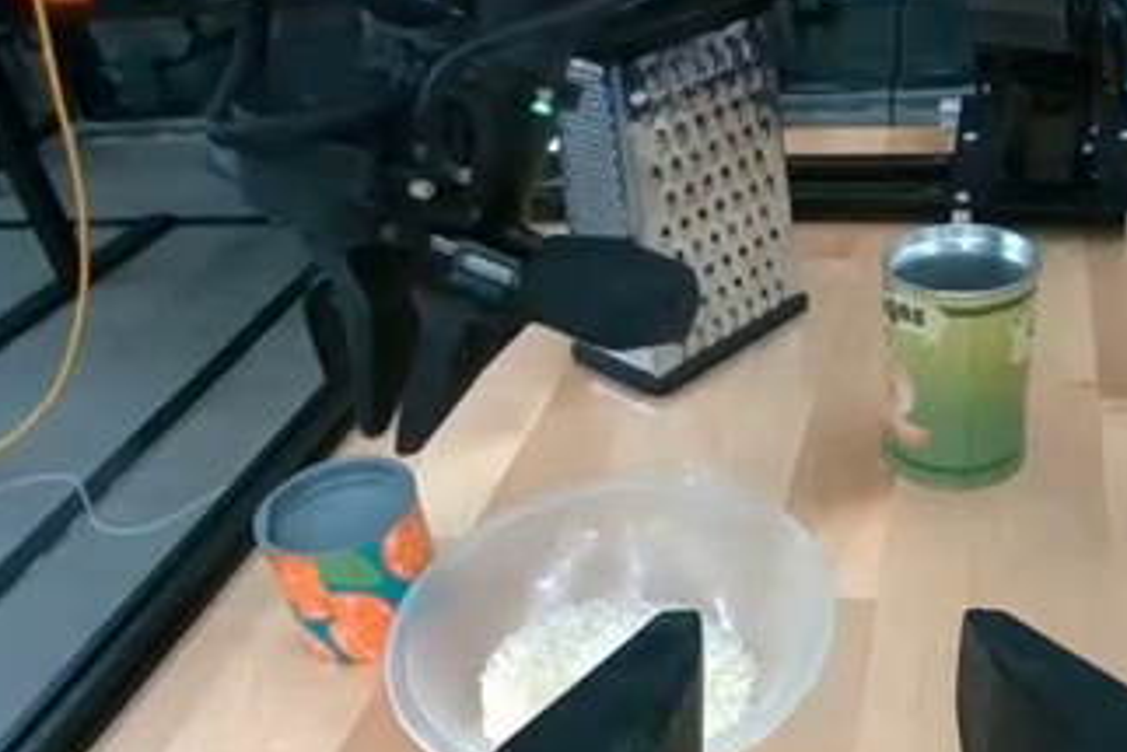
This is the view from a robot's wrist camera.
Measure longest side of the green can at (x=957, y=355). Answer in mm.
Roughly 123 millimeters
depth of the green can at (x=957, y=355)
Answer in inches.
Roughly 18.7 inches
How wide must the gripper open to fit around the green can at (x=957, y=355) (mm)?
Roughly 60 millimeters
